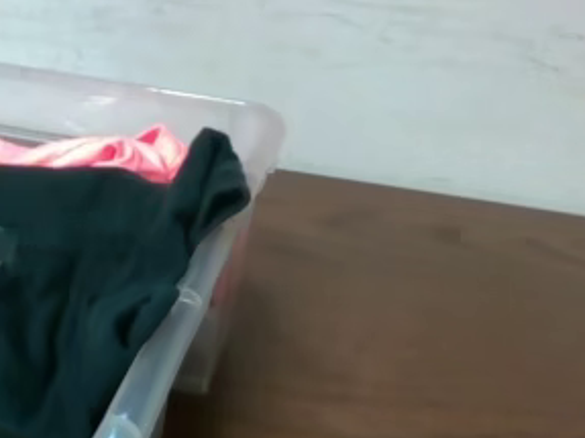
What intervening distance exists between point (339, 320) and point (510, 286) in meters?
0.145

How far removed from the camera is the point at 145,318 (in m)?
0.178

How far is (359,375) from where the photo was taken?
38.1 cm

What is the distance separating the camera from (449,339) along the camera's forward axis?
1.392 feet

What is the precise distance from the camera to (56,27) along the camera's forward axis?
1.932ft

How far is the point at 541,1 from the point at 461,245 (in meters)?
0.206

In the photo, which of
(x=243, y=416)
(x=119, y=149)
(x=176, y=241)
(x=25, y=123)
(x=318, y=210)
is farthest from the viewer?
(x=318, y=210)

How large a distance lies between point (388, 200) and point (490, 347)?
200mm

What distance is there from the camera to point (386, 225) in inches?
21.66

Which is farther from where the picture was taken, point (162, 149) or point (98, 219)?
point (162, 149)

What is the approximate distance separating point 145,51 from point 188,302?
0.447 meters

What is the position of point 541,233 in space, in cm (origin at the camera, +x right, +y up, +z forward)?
(21.1, -1.3, 57.4)

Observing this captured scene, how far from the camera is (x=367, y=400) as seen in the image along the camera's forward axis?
0.364m

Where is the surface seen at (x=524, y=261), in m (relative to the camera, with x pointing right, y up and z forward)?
(0.180, -0.034, 0.523)

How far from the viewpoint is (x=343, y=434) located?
338 mm

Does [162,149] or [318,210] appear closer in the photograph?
[162,149]

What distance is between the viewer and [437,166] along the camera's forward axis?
2.007ft
